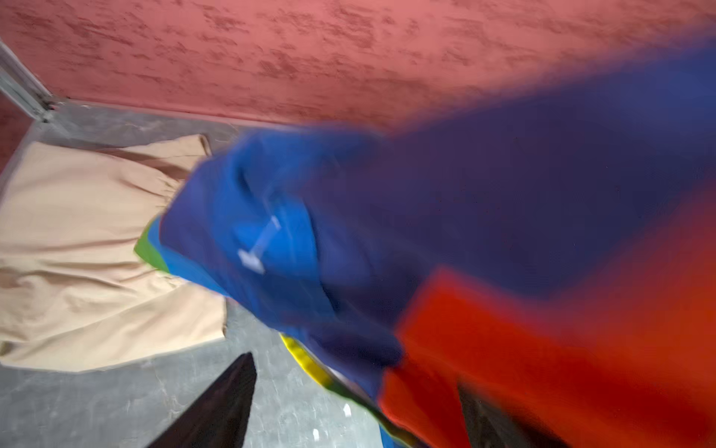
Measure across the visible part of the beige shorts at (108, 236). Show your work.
Real size ≈ 27.9 cm
Edges: (105, 152), (114, 366)
Size in pixels = √((114 − 105)² + (366 − 152)²) = 214 px
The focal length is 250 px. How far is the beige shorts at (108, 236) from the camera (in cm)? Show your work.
Depth = focal length × real size ÷ size in pixels = 250 × 27.9 ÷ 214 = 32.6 cm
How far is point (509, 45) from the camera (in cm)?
43.0
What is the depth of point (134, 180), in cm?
36.5
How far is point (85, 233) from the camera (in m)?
0.34
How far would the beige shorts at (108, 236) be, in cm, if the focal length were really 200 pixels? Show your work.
Depth = focal length × real size ÷ size in pixels = 200 × 27.9 ÷ 214 = 26.1 cm
